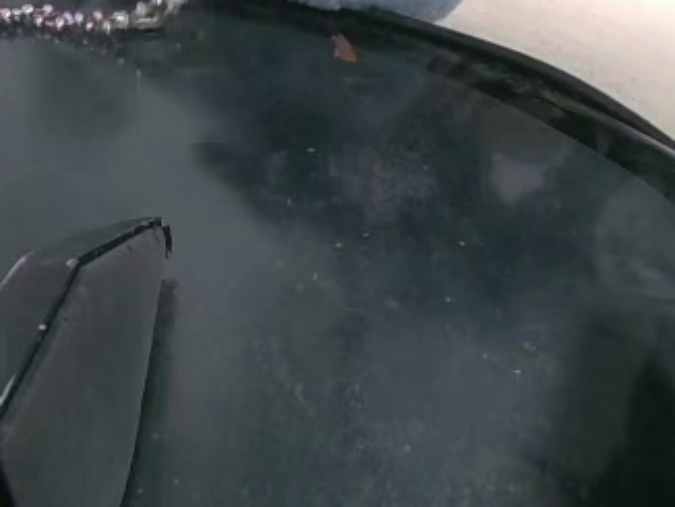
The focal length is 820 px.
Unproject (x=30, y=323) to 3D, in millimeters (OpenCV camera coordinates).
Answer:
(-26, 6, 72)

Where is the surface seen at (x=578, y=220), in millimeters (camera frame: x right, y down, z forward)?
(37, -5, 123)

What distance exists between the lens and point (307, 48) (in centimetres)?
14.1

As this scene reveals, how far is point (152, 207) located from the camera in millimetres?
119

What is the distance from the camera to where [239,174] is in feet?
0.408

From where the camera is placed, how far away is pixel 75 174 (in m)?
0.121

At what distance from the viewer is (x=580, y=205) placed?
12.5 centimetres

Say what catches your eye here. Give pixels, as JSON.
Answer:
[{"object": "chain", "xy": [52, 13]}]

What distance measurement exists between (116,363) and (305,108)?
0.200 ft

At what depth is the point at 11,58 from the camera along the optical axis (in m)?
0.134

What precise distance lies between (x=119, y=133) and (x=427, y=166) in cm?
4.8

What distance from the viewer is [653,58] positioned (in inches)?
7.08

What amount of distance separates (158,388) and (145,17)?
0.069 metres

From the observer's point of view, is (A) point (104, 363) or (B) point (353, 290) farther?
(B) point (353, 290)

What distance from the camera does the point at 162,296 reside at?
0.363 ft

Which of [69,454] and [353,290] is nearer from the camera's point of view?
[69,454]

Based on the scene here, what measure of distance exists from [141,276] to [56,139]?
0.130 ft

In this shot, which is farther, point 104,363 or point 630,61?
point 630,61
